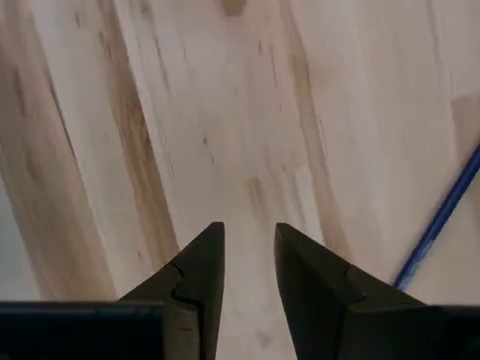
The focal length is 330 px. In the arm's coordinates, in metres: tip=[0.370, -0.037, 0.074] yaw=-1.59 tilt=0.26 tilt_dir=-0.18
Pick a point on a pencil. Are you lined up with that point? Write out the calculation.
Pencil: pixel (457, 190)
Spot straight below the gripper: (236, 201)
Gap right in the picture ≈ 0.139 m
Gap up in the picture ≈ 0.005 m
Picture right, in the arm's axes = (cos(yaw), sin(yaw)) = (cos(-1.59), sin(-1.59)) = (-0.019, -1.000)
Picture up, in the arm's axes = (-sin(yaw), cos(yaw)) = (1.000, -0.019)
Move = gap right × picture right + gap up × picture up = 0.139 × (-0.019, -1.000) + 0.005 × (1.000, -0.019) = (0.002, -0.139) m
Target = tip + move = (0.370, -0.037) + (0.002, -0.139) = (0.372, -0.176) m
Distance to move = √(0.002² + (-0.139)²) = 0.139 m
Lined up (within 0.02 m)? 0.139 ≥ 0.02, so no
